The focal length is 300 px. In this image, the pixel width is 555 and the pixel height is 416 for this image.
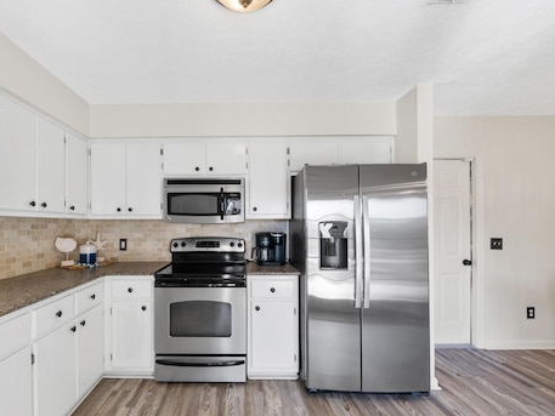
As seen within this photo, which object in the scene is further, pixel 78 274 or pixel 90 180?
pixel 90 180

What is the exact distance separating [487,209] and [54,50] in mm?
4177

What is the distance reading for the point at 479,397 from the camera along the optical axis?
8.21 ft

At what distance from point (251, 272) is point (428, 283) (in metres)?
1.36

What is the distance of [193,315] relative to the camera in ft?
7.84

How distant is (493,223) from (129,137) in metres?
3.88

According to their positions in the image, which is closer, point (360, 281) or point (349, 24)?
point (349, 24)

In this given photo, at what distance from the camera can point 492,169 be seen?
361cm

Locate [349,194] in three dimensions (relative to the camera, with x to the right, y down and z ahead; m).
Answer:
(0.52, -0.09, 2.44)

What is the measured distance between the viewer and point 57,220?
2713 millimetres

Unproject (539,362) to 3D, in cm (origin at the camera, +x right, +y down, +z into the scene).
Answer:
(247, 150, 319)

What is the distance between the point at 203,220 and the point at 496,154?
10.4 feet

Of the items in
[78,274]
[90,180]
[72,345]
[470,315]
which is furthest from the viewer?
[470,315]

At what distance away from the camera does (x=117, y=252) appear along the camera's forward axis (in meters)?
2.96

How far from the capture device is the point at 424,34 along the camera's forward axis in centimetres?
206

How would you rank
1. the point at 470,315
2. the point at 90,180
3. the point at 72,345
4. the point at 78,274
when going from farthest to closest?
the point at 470,315, the point at 90,180, the point at 78,274, the point at 72,345

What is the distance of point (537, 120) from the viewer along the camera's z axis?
3.70m

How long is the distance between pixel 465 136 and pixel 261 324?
9.58ft

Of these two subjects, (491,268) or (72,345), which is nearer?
(72,345)

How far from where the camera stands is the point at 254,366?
97.1 inches

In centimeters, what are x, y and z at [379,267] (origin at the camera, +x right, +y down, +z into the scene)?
(75, 47, 242)

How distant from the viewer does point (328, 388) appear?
7.64 feet

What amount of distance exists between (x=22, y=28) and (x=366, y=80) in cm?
239
